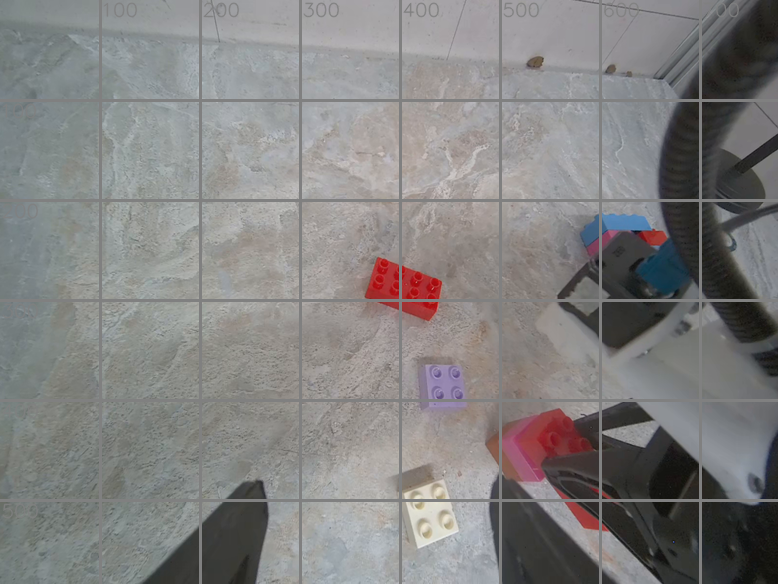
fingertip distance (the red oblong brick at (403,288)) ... 19.4 cm
